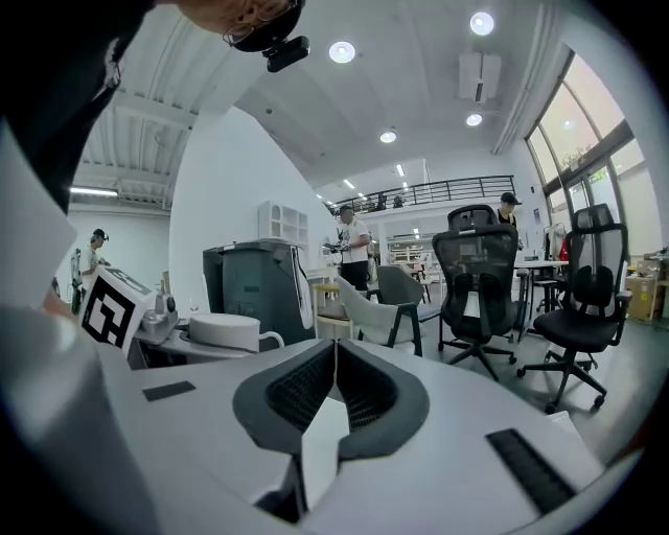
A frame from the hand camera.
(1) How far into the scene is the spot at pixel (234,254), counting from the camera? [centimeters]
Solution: 103.4
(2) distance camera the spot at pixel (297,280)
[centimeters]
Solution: 126.3
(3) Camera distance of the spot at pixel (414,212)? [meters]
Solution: 5.045
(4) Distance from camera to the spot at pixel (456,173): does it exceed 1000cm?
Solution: No.
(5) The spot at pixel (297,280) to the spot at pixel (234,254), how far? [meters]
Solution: 0.522
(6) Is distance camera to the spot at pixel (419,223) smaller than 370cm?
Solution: No.
